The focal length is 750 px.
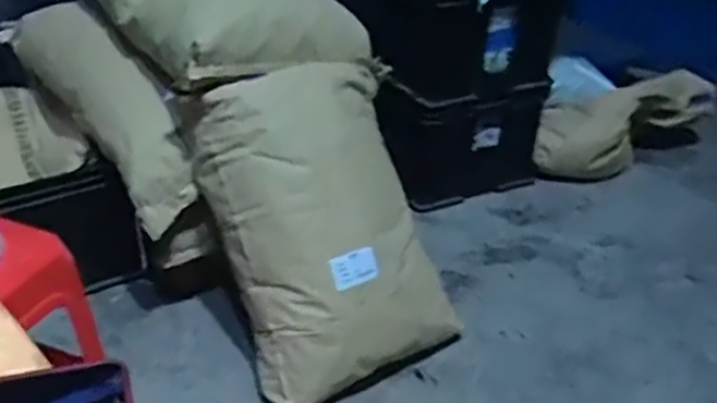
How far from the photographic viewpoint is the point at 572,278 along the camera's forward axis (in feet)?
6.380

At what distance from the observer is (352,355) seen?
1487 millimetres

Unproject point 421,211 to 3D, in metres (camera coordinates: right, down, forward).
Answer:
(0.178, 0.030, 2.151)

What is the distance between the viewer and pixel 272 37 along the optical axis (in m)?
1.467

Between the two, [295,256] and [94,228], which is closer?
[295,256]

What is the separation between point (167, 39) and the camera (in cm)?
141.0

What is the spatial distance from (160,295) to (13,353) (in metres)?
1.406

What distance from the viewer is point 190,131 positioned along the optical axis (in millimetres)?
1486

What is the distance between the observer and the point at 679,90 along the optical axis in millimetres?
2225

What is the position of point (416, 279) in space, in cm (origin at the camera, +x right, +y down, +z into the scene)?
(12.1, 16.2, 156.3)

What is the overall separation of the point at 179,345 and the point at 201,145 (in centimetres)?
50.2

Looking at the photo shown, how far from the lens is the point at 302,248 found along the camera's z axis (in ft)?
4.562

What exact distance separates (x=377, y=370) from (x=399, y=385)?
0.169ft

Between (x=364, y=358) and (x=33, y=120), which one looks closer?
(x=364, y=358)

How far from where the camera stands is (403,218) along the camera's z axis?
1612mm

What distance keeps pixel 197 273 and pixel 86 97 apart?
0.451 meters

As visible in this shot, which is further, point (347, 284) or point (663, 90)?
point (663, 90)

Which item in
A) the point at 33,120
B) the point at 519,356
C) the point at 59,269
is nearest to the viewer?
the point at 59,269

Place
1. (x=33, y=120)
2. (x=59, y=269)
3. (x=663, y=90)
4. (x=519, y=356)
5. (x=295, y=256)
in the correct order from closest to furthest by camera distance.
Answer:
(x=59, y=269) < (x=295, y=256) < (x=519, y=356) < (x=33, y=120) < (x=663, y=90)

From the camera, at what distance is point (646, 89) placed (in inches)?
86.13

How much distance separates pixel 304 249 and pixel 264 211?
10.8 centimetres

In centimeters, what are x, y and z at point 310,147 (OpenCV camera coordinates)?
(-9.6, -10.6, 147.5)

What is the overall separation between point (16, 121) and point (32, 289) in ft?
3.030
